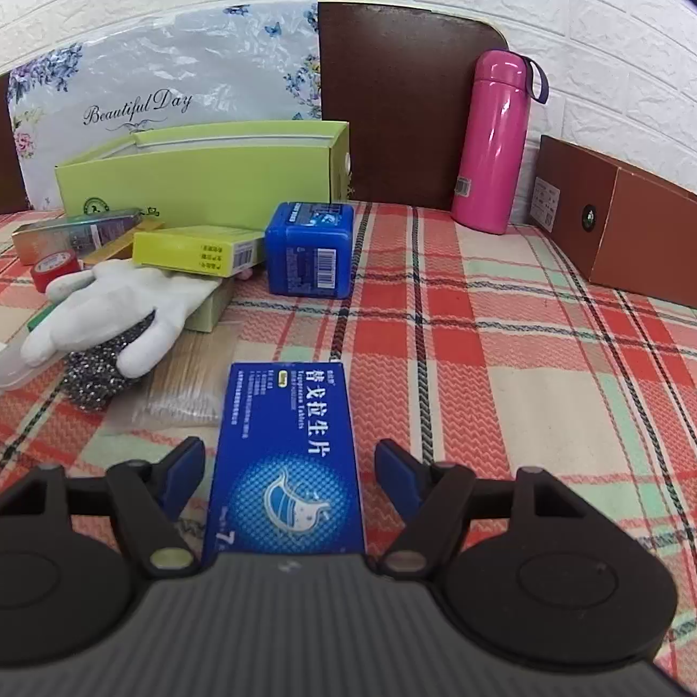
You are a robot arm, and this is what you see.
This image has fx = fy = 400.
> How broad is the blue tub?
approximately 5.9 cm
> Out of the blue medicine box and the pink flask, which is closer in?
the blue medicine box
> Tell me the distance from the viewpoint to the blue tub.
approximately 25.7 cm
